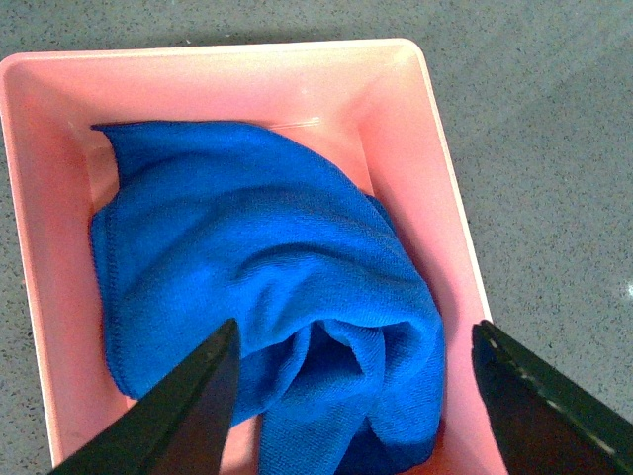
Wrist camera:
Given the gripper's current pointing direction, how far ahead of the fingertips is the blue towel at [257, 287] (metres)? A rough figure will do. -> It's 0.12 m.
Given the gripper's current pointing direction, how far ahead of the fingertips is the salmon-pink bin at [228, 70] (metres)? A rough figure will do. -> It's 0.19 m.
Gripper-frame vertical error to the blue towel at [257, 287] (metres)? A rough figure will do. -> Go 0.08 m down.
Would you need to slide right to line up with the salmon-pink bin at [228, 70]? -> No.
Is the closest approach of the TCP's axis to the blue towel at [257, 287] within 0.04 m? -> No.
